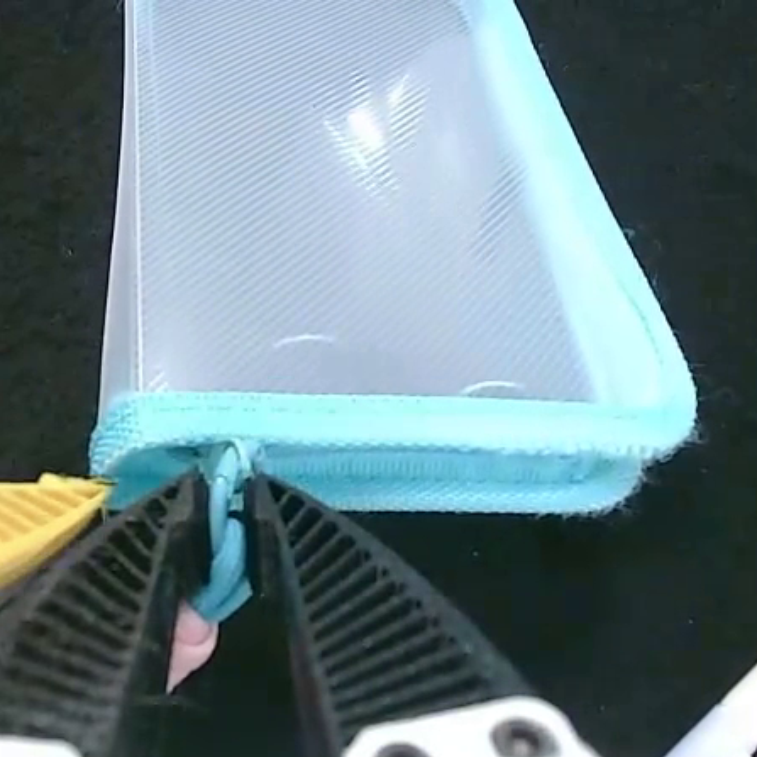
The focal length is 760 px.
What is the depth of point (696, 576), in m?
0.210
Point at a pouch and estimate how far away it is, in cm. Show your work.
Location: (346, 254)
Edges: (112, 250), (635, 259)
Size in pixels = sqrt((635 - 112)^2 + (259 - 250)^2) = 523 px
Physical size: about 14.9 cm
Depth = focal length * physical size / size in pixels = 760 * 14.9 / 523 = 21.7 cm
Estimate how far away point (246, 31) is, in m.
0.263
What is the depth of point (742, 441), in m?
0.225
